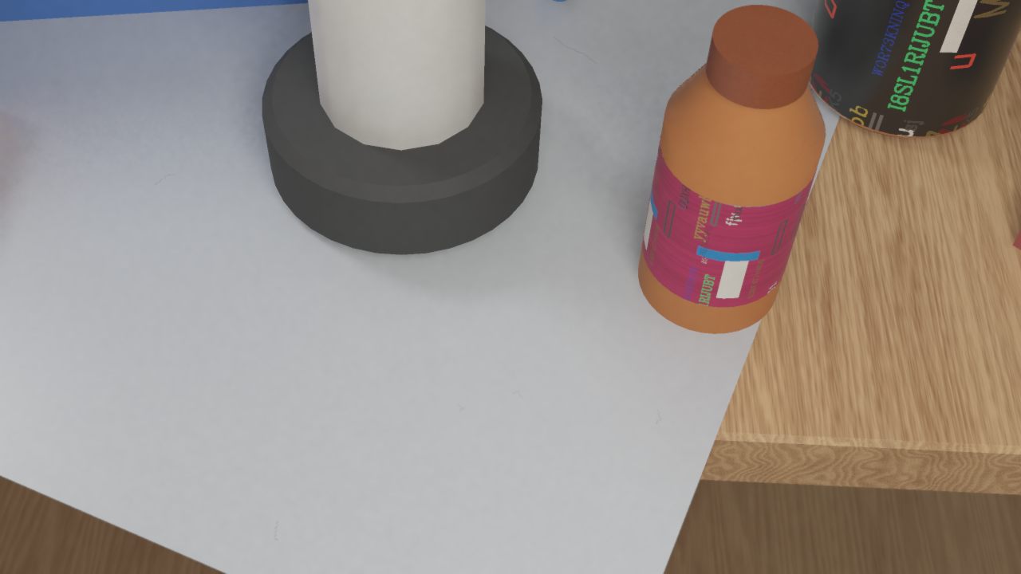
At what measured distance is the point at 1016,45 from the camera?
534 millimetres

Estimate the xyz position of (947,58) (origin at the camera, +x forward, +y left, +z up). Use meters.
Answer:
(0.460, -0.156, 0.082)

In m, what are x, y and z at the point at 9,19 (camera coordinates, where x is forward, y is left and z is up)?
(0.523, 0.203, 0.109)

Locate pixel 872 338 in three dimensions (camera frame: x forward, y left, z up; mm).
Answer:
(438, -123, -17)

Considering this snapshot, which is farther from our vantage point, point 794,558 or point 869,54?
point 794,558

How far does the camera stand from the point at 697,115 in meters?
0.378

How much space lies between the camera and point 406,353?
1.404 ft

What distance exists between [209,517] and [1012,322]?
0.904 ft

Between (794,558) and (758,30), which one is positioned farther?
(794,558)

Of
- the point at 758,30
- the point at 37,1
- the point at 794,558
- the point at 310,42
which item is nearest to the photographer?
the point at 758,30

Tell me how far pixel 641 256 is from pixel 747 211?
0.062 meters

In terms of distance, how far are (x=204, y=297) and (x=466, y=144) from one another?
0.339 ft

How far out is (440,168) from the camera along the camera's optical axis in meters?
0.432

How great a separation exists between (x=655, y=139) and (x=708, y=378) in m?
0.110

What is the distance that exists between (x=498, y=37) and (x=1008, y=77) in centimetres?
21.1

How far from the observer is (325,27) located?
1.337ft

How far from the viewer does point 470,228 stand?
44.8 cm

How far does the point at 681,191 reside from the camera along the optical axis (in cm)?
39.3

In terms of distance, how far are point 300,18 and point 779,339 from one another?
0.238 meters

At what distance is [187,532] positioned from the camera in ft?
1.264

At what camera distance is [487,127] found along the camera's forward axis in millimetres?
445

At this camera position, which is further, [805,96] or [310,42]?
[310,42]

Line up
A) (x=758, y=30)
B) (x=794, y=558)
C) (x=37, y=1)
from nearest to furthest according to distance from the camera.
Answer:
(x=758, y=30)
(x=37, y=1)
(x=794, y=558)
